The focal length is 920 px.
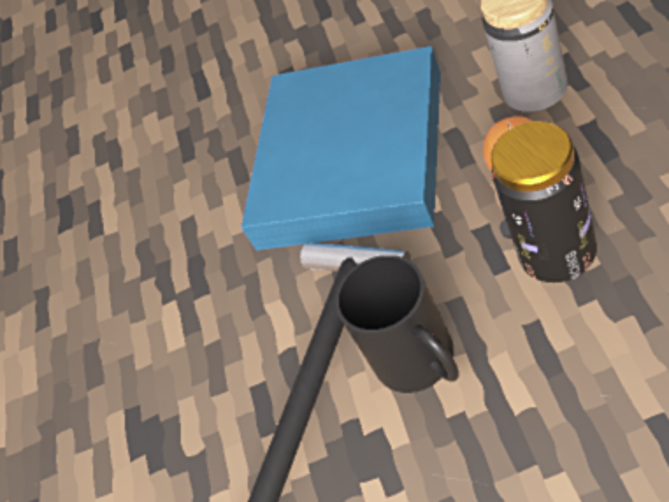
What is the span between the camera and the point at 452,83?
1041 mm

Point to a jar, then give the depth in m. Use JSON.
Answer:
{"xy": [545, 200], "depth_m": 0.741}

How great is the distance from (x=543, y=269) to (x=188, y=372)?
1.189 feet

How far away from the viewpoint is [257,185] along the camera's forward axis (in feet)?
3.24

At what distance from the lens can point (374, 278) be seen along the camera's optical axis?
0.81 metres

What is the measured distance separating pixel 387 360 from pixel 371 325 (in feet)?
0.22

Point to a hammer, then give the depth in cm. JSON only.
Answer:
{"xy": [302, 385], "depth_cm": 83.8}

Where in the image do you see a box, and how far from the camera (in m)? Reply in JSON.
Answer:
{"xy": [346, 151], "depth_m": 0.972}

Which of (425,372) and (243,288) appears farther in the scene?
(243,288)

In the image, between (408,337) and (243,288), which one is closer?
(408,337)

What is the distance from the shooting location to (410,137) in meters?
0.95

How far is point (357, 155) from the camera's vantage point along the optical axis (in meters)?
0.96

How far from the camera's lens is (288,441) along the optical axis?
2.664ft

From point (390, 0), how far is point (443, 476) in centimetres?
64.7

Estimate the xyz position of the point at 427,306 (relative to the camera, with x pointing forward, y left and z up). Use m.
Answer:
(0.763, -0.077, -0.046)

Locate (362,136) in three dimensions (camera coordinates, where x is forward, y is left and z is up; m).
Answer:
(0.978, -0.030, 0.123)

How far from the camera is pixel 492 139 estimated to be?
893mm

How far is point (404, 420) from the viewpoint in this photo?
2.660 feet

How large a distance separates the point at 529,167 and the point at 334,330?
250mm

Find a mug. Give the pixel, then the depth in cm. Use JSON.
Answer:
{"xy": [404, 343], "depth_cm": 76.2}
